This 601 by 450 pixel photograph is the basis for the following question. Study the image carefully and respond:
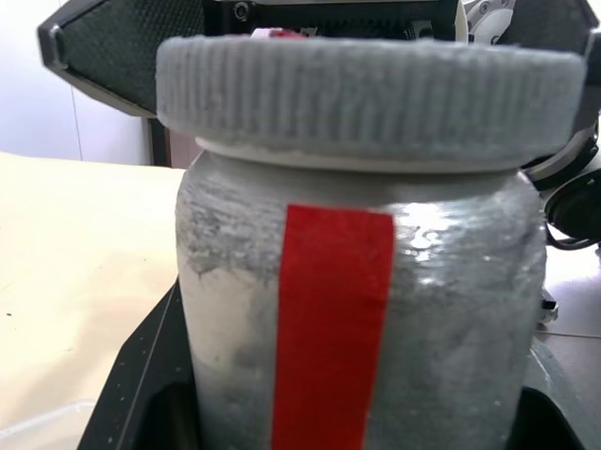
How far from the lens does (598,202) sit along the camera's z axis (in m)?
0.252

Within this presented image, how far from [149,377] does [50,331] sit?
338 millimetres

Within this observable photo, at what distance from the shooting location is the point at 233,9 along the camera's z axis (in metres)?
0.098

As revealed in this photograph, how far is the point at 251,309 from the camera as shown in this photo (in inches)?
2.41

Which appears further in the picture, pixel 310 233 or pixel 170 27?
pixel 170 27

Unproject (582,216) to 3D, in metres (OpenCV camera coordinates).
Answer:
(0.170, -0.005, 0.259)

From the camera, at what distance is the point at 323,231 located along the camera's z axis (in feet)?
0.196

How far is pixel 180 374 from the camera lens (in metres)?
0.060

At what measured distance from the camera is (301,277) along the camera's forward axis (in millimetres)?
61

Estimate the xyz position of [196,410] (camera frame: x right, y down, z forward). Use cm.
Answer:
(-1.5, 2.7, 6.1)

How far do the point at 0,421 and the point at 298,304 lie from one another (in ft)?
0.944

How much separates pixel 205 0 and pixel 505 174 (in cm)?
7.6

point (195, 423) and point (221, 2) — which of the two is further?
point (221, 2)

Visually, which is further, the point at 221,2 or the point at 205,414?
the point at 221,2

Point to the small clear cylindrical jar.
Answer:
(359, 327)

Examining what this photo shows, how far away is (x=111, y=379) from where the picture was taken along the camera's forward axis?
0.195ft

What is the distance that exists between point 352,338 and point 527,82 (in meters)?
0.042

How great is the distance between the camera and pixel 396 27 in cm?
10.0
